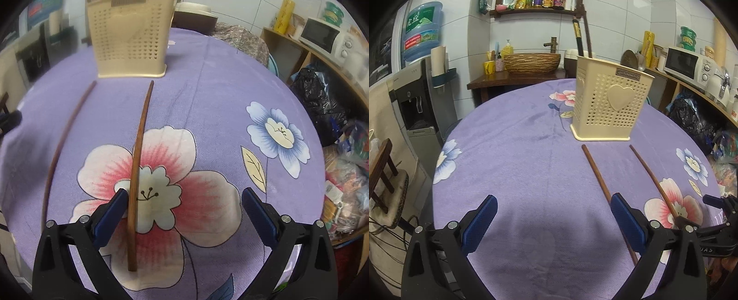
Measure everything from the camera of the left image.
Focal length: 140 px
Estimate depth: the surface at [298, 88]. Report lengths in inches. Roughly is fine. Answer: Approximately 18 in
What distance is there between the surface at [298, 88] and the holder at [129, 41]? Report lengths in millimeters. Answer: Approximately 694 mm
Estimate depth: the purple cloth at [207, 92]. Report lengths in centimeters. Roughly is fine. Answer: Approximately 22 cm
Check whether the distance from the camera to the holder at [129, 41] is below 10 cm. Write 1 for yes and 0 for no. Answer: 0
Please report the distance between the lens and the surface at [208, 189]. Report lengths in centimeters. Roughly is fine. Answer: Approximately 13 cm
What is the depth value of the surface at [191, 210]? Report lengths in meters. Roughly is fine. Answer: Approximately 0.12 m
